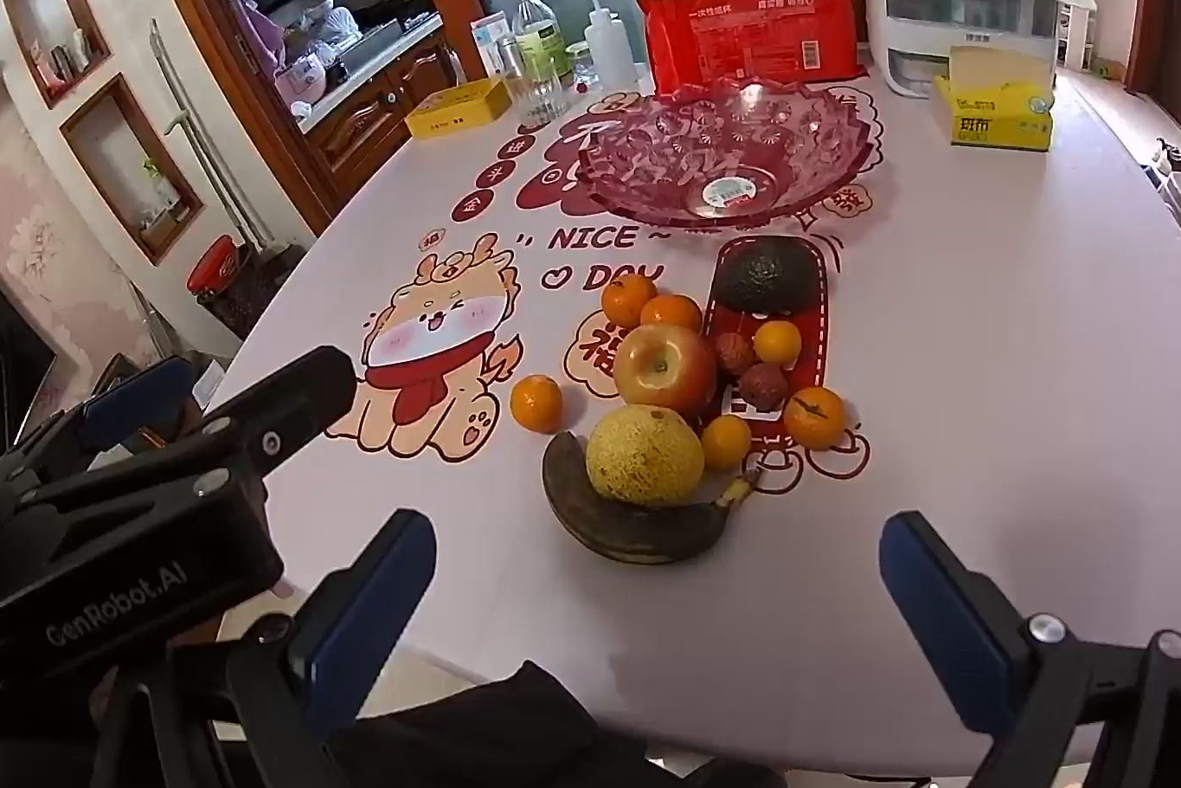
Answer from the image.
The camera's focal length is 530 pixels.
If the screen darkens row by row starting at the bottom, which of the melon or the avocado goes dark first? Format: JSON

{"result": "the melon"}

If you covered the half of the photo that doesn't show the part of the yellow tissue box at pixel (998, 115), which half would stay visible, right or left? Format: JSON

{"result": "right"}

